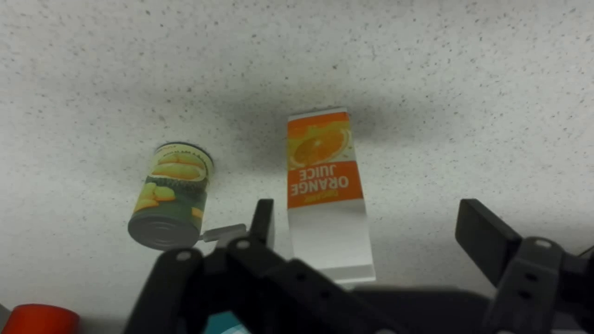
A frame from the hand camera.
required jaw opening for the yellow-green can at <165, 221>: 4 centimeters
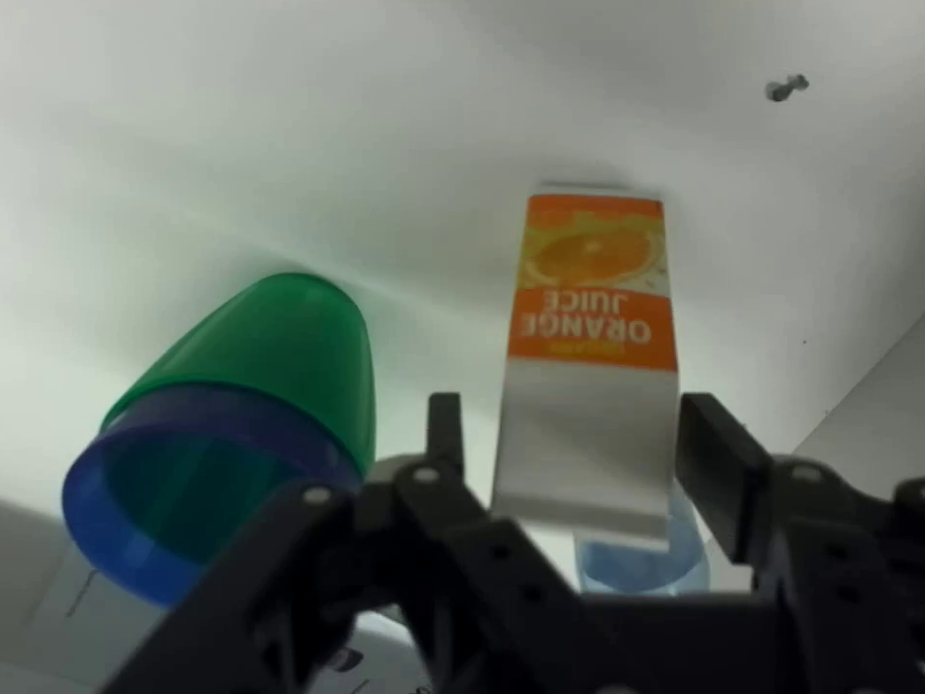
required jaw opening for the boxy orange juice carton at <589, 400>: 4 centimeters
